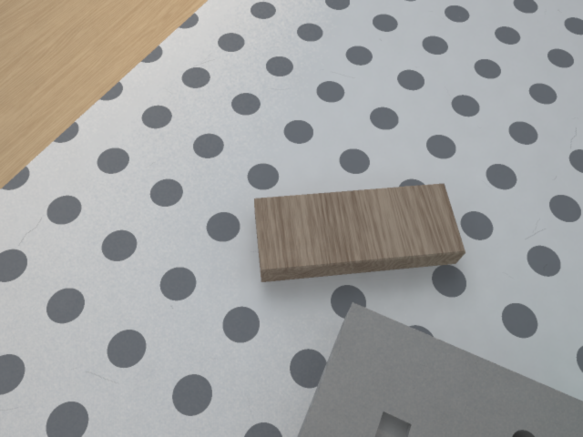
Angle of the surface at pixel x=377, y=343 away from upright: 90 degrees
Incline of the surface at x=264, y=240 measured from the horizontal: 1 degree
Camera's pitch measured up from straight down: 28 degrees
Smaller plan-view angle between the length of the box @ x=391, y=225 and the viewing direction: 79 degrees
